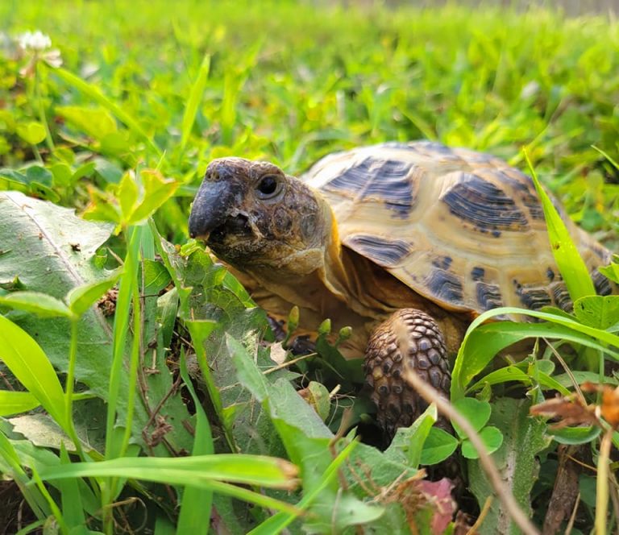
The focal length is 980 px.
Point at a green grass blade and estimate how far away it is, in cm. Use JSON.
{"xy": [189, 470], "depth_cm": 19.4}
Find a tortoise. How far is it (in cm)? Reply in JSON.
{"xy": [388, 250], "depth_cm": 30.0}
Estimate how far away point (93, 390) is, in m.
0.227
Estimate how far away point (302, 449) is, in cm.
21.1
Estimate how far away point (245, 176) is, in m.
0.273
